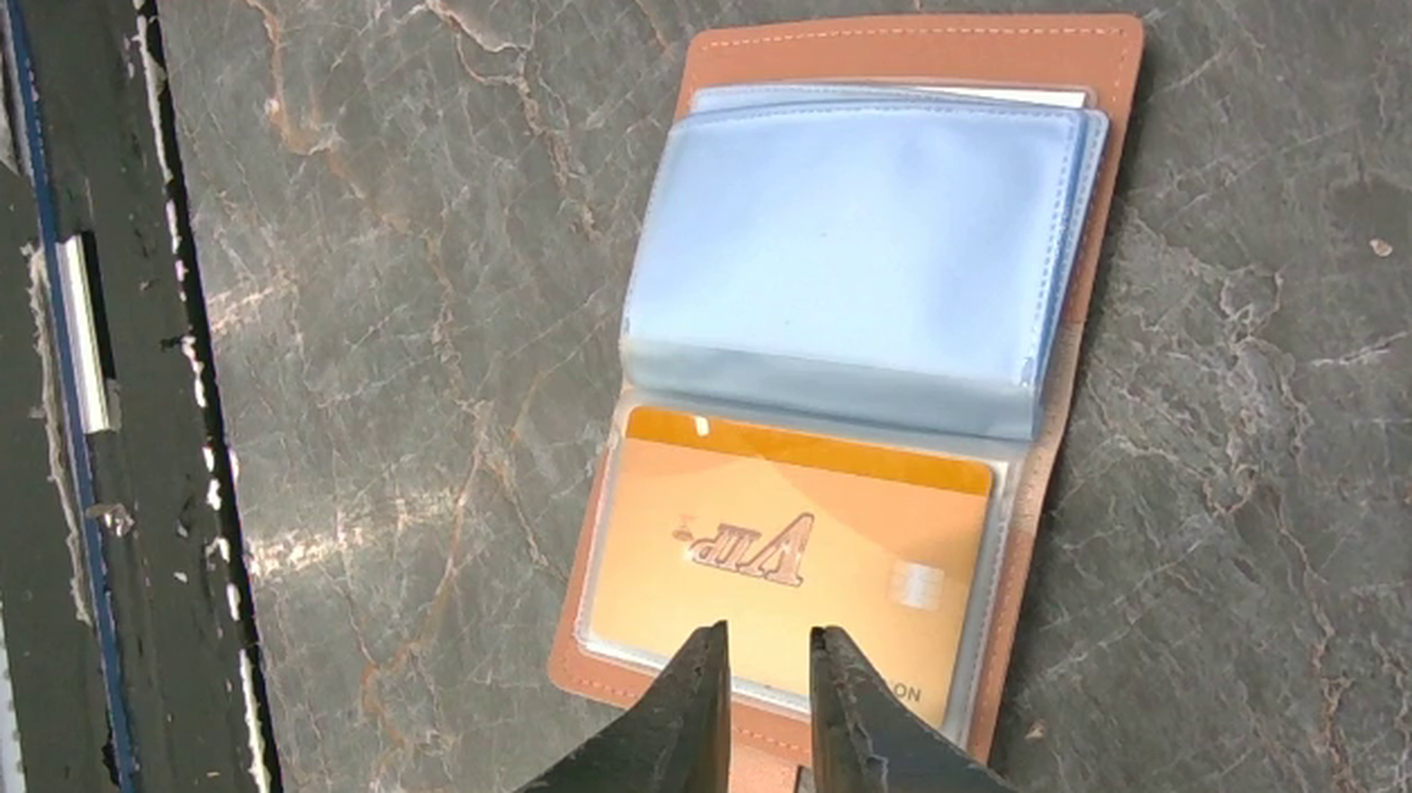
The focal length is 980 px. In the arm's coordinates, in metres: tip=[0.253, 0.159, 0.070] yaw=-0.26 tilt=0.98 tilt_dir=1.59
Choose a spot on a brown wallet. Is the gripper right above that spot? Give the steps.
Brown wallet: at (970, 50)
Spot straight below the gripper: (885, 624)
Offset right in the picture: about 0.021 m
Offset up in the picture: about 0.115 m
Picture right, in the arm's axes = (cos(yaw), sin(yaw)) = (cos(-0.26), sin(-0.26)) = (0.966, -0.257)
Picture up, in the arm's axes = (-sin(yaw), cos(yaw)) = (0.257, 0.966)
Move = offset right * picture right + offset up * picture up = 0.021 * (0.966, -0.257) + 0.115 * (0.257, 0.966) = (0.050, 0.106) m
Target = tip + move = (0.253, 0.159) + (0.050, 0.106) = (0.303, 0.265) m
Distance to move = sqrt(0.050^2 + 0.106^2) = 0.117 m
Lined up (within 0.02 m)? 0.117 >= 0.02, so no
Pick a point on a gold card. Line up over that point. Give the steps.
Gold card: at (779, 531)
Spot straight below the gripper: (885, 624)
Offset right in the picture: about -0.020 m
Offset up in the picture: about 0.020 m
Picture right, in the arm's axes = (cos(yaw), sin(yaw)) = (cos(-0.26), sin(-0.26)) = (0.966, -0.257)
Picture up, in the arm's axes = (-sin(yaw), cos(yaw)) = (0.257, 0.966)
Move = offset right * picture right + offset up * picture up = -0.020 * (0.966, -0.257) + 0.020 * (0.257, 0.966) = (-0.014, 0.024) m
Target = tip + move = (0.253, 0.159) + (-0.014, 0.024) = (0.239, 0.183) m
Distance to move = sqrt((-0.014)^2 + 0.024^2) = 0.028 m
Lined up already (within 0.02 m)? 0.028 >= 0.02, so no
